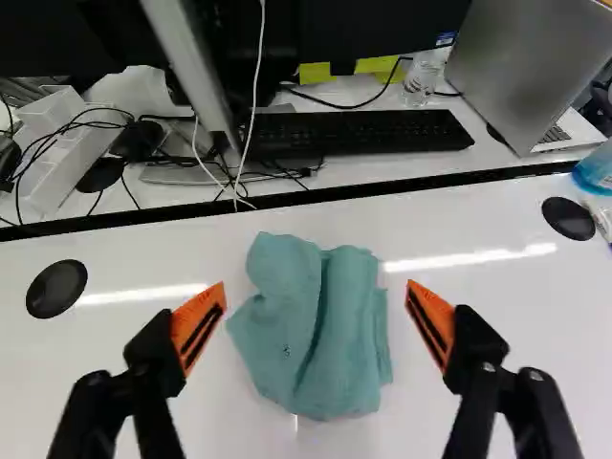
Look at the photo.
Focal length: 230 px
The real-world distance between the towel seen at (329, 358) and the surface at (260, 35) is approximately 42.2 centimeters.
Depth-wise, the surface at (100, 211) exceeds the surface at (260, 35) by 8.2 centimeters.
The towel seen at (329, 358) appears at a camera distance of 26.1 centimeters.
Between the surface at (284, 295) and the surface at (510, 263), the lens is nearest to the surface at (284, 295).
The camera depth at the surface at (337, 382) is 25.2 centimeters.
For the surface at (229, 212) versus the surface at (185, 418), closer to the camera is the surface at (185, 418).
